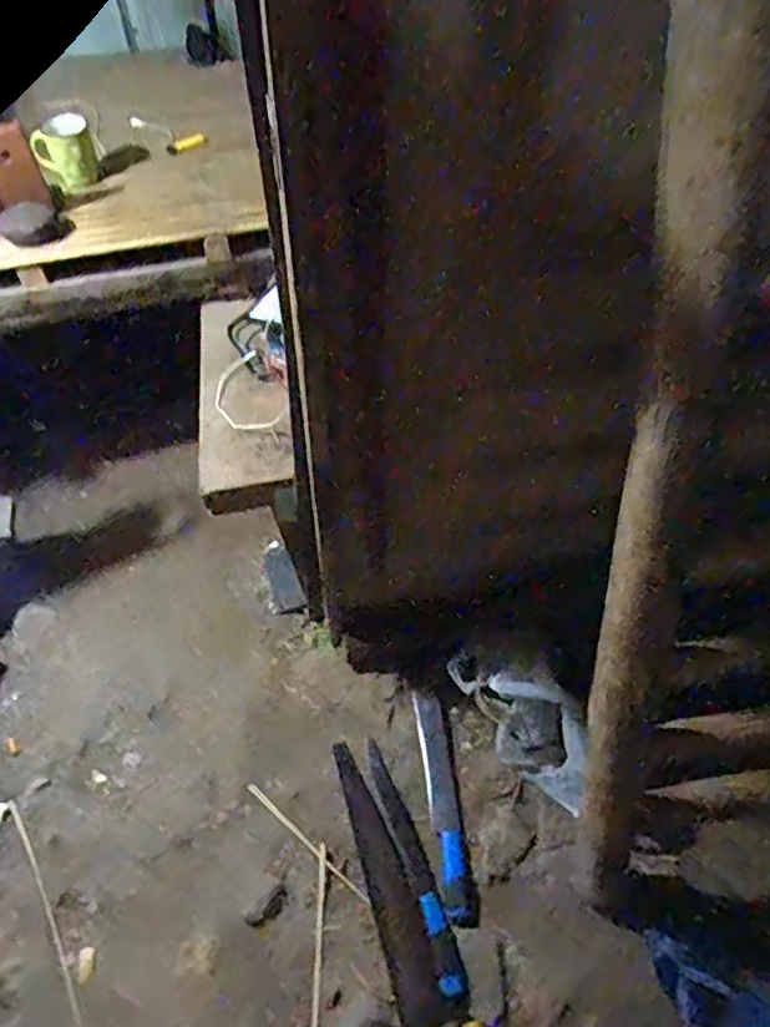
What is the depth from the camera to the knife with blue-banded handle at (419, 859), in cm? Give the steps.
Opposite edges: (374, 741), (461, 1003)
Real span across the view ≈ 44.3 cm
Apparent span = √((461 − 374)² + (1003 − 741)²) = 276 px
Focal length ≈ 700 px
Distance from the camera = focal length × real span ÷ apparent span = 700 × 44.3 ÷ 276 = 112.4 cm
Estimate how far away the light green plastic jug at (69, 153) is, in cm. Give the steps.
Opposite edges: (50, 117), (86, 189)
Real span across the view ≈ 15.2 cm
Apparent span = √((86 − 50)² + (189 − 117)²) = 80 px
Distance from the camera = focal length × real span ÷ apparent span = 700 × 15.2 ÷ 80 = 133.0 cm
